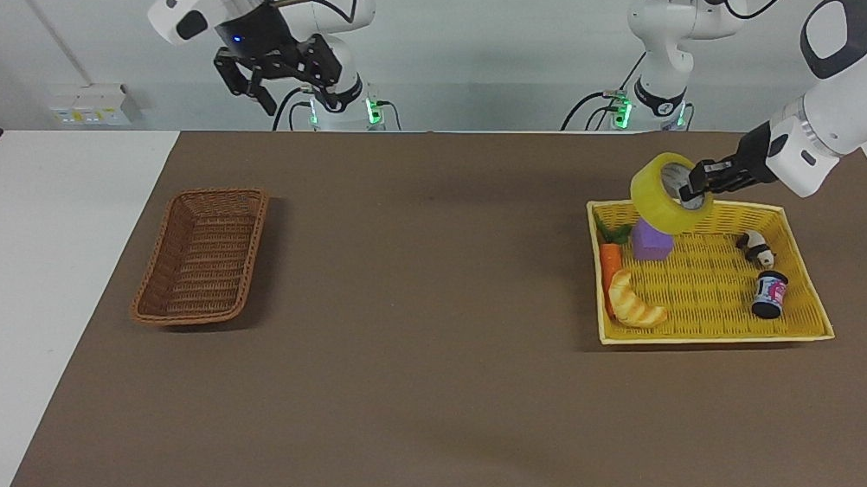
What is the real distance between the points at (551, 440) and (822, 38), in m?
0.660
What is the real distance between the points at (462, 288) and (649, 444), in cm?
41.2
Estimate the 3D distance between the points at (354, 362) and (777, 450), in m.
0.700
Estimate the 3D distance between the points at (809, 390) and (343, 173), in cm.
98.6
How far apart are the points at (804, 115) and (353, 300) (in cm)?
76.5
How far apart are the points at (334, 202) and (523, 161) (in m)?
0.423
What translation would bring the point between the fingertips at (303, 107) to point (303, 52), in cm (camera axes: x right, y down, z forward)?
2.9, -4.8, -8.3
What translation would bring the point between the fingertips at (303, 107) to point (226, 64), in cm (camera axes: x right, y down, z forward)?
-7.2, -3.8, -6.9
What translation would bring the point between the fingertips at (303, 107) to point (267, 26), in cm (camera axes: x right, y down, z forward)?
0.6, -6.1, -13.2
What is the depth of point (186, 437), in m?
0.837
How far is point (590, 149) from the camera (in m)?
1.222
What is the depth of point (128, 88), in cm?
188.4
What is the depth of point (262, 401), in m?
0.869
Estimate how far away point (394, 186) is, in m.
1.151
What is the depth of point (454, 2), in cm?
165.5
